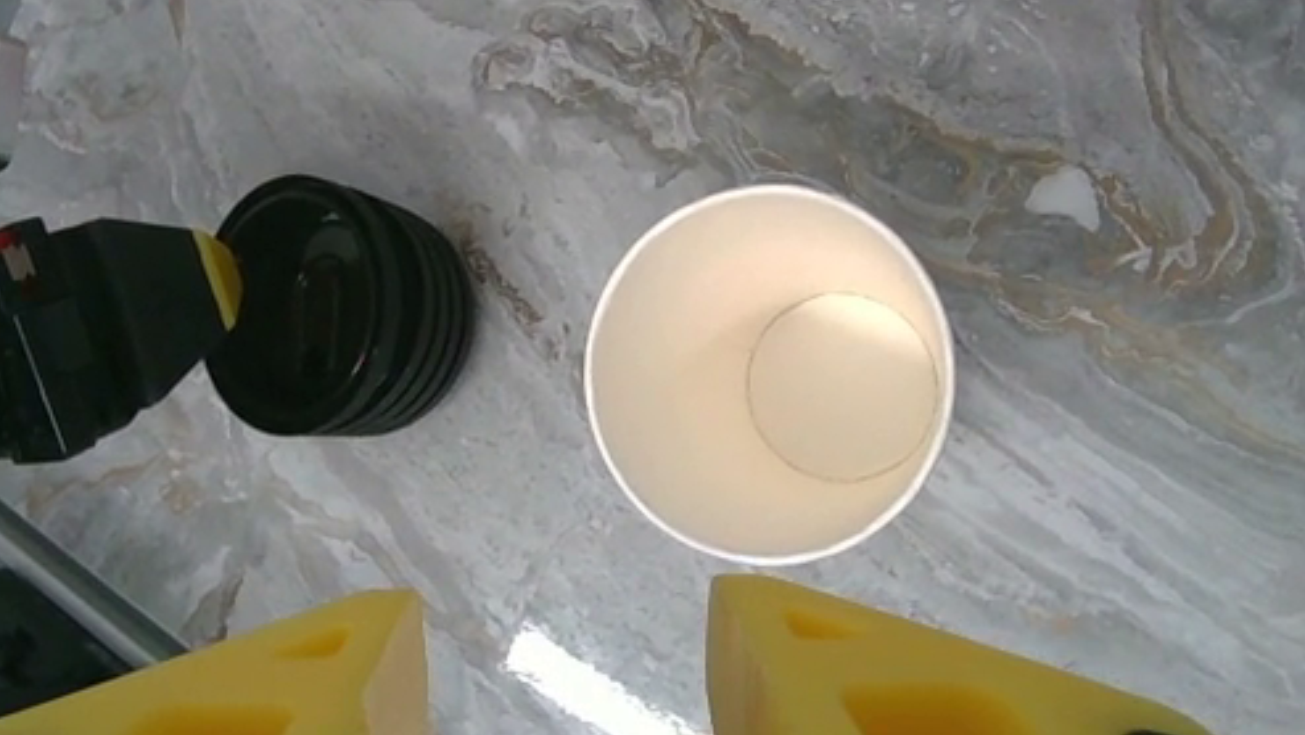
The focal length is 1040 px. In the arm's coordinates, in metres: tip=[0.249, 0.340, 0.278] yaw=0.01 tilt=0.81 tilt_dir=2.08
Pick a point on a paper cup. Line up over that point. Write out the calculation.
Paper cup: at (772, 371)
Going straight down, the gripper lands at: (939, 530)
Gap right in the image ≈ -0.046 m
Gap up in the image ≈ 0.052 m
Image right, in the arm's axes = (cos(yaw), sin(yaw)) = (cos(0.01), sin(0.01)) = (1.000, 0.010)
Image up, in the arm's axes = (-sin(yaw), cos(yaw)) = (-0.010, 1.000)
Move = gap right * image right + gap up * image up = -0.046 * (1.000, 0.010) + 0.052 * (-0.010, 1.000) = (-0.047, 0.052) m
New position = tip + move = (0.249, 0.340) + (-0.047, 0.052) = (0.202, 0.392) m
Distance to move = sqrt((-0.047)^2 + 0.052^2) = 0.070 m
Lined up before moving (within 0.02 m)? 0.070 >= 0.02, so no
